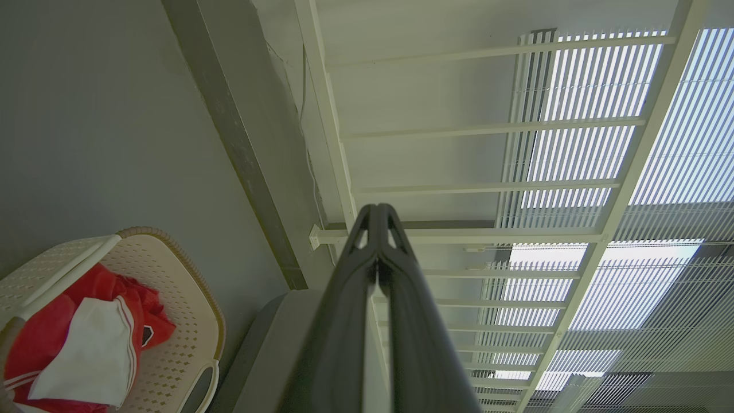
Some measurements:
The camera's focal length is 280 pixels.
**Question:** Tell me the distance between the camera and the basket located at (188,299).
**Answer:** 431 mm

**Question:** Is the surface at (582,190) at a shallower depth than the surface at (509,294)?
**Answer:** yep

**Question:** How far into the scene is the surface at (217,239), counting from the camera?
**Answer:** 630 mm

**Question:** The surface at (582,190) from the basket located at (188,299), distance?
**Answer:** 1096 mm

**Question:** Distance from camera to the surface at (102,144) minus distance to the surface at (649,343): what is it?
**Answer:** -885 mm

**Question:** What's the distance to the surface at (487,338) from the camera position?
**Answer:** 1212 mm

